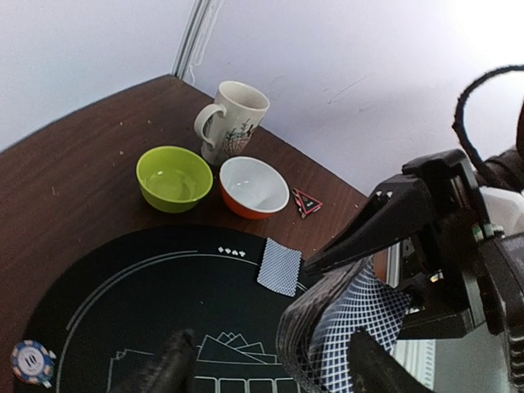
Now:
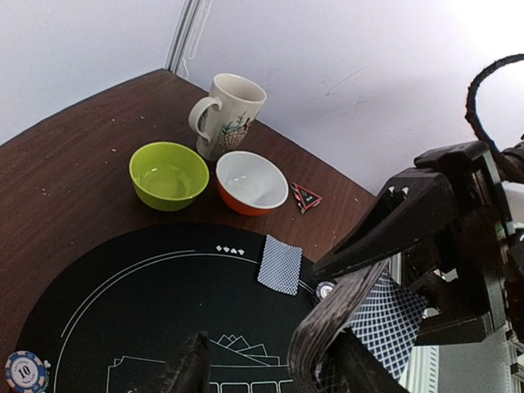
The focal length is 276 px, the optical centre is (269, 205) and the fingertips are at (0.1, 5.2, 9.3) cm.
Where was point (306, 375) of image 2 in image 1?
[293, 356]
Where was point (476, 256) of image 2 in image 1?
[454, 256]
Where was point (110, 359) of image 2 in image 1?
[112, 351]
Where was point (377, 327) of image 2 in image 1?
[362, 320]
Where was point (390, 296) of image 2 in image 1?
[375, 293]
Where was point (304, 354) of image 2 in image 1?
[291, 336]
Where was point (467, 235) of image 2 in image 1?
[445, 236]
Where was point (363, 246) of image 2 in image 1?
[348, 244]
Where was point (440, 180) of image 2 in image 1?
[419, 185]
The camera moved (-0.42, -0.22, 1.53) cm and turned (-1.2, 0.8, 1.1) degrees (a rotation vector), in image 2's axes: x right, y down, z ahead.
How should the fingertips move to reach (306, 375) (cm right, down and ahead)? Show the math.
Same point in image 1: (293, 356)
Lens distortion: too large to triangulate
Depth by eye ~ 8.8 cm
Right of the camera ~ 1.4 cm
Down from the camera ~ 6.3 cm
Offset = (right, down, depth) - fingertips = (1.4, 6.3, 8.8) - (0.1, 5.2, 9.3) = (1.3, 1.1, -0.5) cm
Would closing now pinch that exact spot? yes
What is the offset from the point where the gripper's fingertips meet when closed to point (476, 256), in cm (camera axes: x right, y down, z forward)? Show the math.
Same point in image 1: (454, 256)
Lens distortion: too large to triangulate
Depth by eye ~ 10.2 cm
Right of the camera ~ 9.6 cm
Down from the camera ~ 2.4 cm
Offset = (right, down, depth) - fingertips = (9.6, 2.4, 10.2) - (0.1, 5.2, 9.3) = (9.5, -2.8, 0.9) cm
Would closing now pinch that exact spot? no
